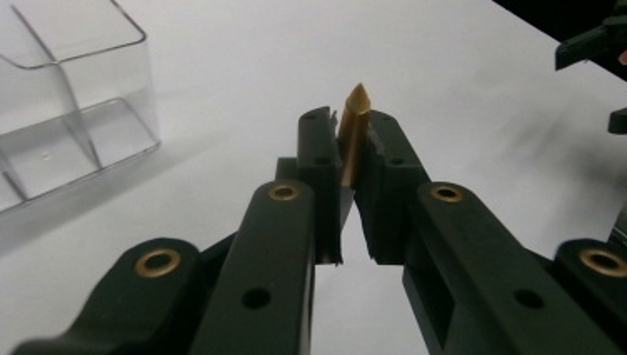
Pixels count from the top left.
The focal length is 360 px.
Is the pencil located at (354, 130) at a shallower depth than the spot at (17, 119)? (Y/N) Y.
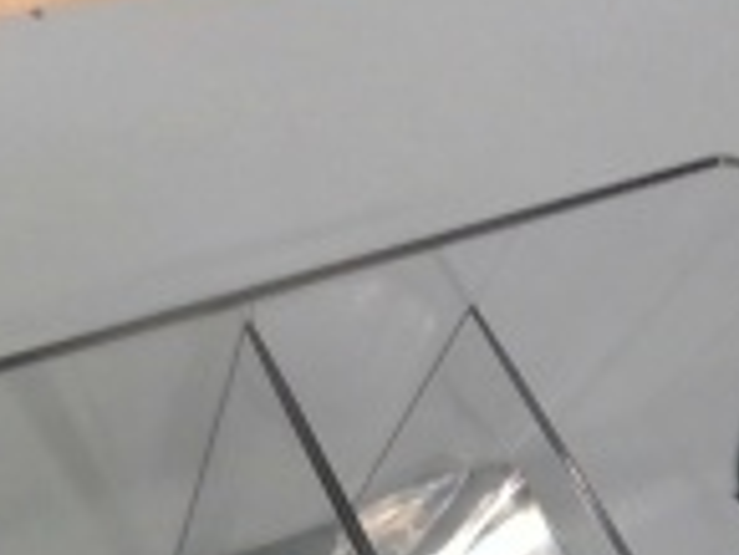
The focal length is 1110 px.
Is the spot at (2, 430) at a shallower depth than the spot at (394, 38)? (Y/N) Y.
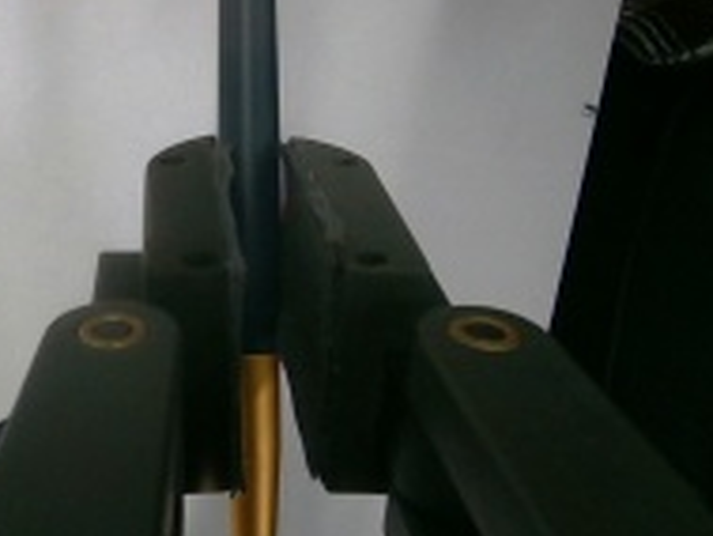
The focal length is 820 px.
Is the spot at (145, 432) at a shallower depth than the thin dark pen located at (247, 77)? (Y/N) Y.
